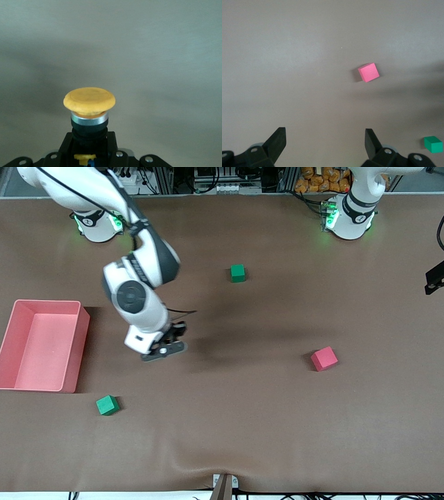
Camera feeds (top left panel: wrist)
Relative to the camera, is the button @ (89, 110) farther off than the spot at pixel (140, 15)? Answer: No.
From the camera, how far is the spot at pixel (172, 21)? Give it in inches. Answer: 10.1
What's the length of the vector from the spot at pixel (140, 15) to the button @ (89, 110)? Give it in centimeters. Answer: 19.3
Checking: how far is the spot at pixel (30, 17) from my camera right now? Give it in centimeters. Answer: 25.6
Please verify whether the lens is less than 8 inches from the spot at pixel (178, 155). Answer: No.
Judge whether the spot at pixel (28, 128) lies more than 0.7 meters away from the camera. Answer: No.
